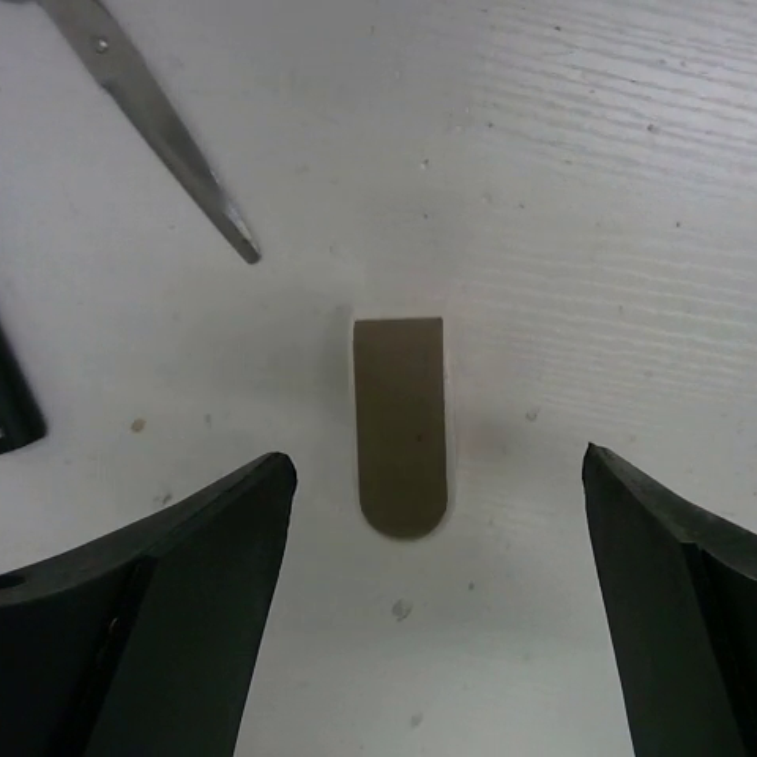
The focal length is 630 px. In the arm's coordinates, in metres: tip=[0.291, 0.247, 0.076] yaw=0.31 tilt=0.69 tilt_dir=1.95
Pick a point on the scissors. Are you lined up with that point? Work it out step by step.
Scissors: at (93, 51)
Going straight down, the gripper lands at: (442, 445)
Error right in the picture ≈ -0.100 m
Error up in the picture ≈ 0.110 m
Picture right, in the arm's axes = (cos(yaw), sin(yaw)) = (cos(0.31), sin(0.31)) = (0.952, 0.305)
Picture up, in the arm's axes = (-sin(yaw), cos(yaw)) = (-0.305, 0.952)
Move = error right * picture right + error up * picture up = -0.100 * (0.952, 0.305) + 0.110 * (-0.305, 0.952) = (-0.129, 0.074) m
Target = tip + move = (0.291, 0.247) + (-0.129, 0.074) = (0.162, 0.321) m
Length of the move = sqrt((-0.129)^2 + 0.074^2) = 0.149 m
Lined up (within 0.02 m)? 0.149 >= 0.02, so no
